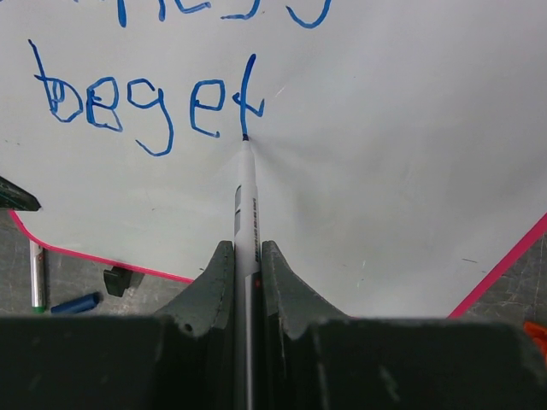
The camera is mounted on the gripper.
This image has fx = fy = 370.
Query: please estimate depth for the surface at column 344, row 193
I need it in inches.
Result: 8.0
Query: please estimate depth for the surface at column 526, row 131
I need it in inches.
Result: 6.2
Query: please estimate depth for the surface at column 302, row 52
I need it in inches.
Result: 5.9
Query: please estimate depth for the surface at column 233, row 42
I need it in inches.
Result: 6.0
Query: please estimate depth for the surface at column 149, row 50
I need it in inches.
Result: 6.3
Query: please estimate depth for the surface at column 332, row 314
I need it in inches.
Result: 2.9
